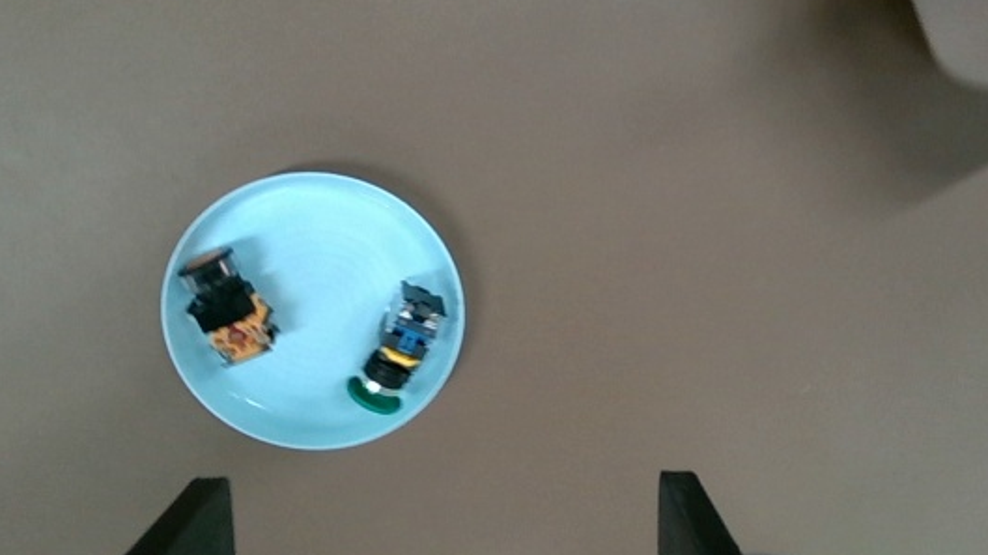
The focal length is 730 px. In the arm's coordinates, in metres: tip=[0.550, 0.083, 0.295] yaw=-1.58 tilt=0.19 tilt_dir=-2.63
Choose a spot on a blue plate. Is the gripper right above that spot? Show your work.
Blue plate: at (329, 245)
Spot straight below the gripper: (431, 194)
Gap right in the picture ≈ -0.065 m
Gap up in the picture ≈ -0.031 m
Picture right, in the arm's axes = (cos(yaw), sin(yaw)) = (cos(-1.58), sin(-1.58)) = (-0.009, -1.000)
Picture up, in the arm's axes = (-sin(yaw), cos(yaw)) = (1.000, -0.009)
Move = gap right · picture right + gap up · picture up = -0.065 · (-0.009, -1.000) + (-0.031) · (1.000, -0.009) = (-0.030, 0.065) m
New position = tip + move = (0.550, 0.083) + (-0.030, 0.065) = (0.520, 0.148) m
Length of the move = √((-0.030)² + 0.065²) = 0.072 m
Lined up (within 0.02 m)? 0.072 ≥ 0.02, so no
